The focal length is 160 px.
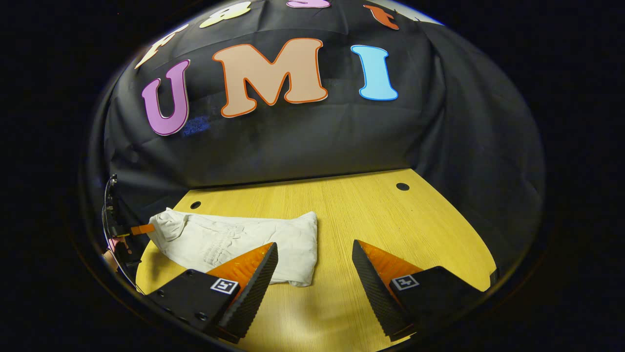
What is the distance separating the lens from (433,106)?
504 millimetres

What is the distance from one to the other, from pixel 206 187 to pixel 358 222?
28.18 inches

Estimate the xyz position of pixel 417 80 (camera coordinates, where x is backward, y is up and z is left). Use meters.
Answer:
(-0.435, 0.505, -0.465)

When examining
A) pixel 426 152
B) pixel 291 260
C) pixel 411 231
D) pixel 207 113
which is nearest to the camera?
pixel 291 260

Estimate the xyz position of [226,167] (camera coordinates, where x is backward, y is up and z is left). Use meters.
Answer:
(-0.586, 0.058, 0.363)

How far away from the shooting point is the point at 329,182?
64.9 cm

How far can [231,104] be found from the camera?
448 millimetres

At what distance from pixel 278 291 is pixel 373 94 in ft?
2.48

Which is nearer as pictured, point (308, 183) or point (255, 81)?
point (255, 81)

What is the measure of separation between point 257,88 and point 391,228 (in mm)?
673

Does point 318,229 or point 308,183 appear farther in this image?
point 308,183

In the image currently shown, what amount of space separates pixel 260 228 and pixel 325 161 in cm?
39.0

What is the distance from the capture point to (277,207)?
533mm

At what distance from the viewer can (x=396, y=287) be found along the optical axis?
0.201ft

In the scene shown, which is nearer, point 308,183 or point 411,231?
point 411,231

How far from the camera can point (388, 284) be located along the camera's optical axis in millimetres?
70

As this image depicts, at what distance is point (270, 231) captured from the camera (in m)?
0.37

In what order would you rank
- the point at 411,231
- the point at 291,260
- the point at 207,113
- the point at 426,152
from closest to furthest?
the point at 291,260 → the point at 411,231 → the point at 207,113 → the point at 426,152

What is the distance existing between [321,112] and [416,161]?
549mm

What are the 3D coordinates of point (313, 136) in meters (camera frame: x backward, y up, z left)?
(-0.569, 0.186, 0.000)

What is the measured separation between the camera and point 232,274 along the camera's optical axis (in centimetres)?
8.3

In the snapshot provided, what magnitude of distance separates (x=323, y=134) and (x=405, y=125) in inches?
14.73

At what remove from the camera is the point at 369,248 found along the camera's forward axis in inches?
5.02
